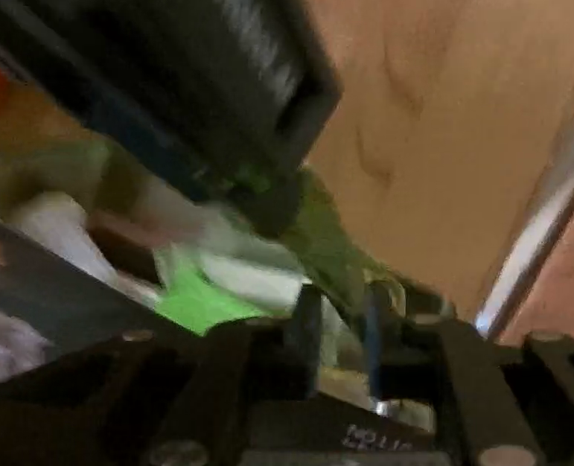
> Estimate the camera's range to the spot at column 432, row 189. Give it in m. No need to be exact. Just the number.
0.35
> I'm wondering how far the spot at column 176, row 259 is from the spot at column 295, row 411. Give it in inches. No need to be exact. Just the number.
5
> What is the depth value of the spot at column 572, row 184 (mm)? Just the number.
326
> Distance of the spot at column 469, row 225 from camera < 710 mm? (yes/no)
Yes
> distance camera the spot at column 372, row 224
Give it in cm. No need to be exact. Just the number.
38
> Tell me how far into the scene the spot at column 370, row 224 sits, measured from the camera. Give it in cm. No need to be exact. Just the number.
38
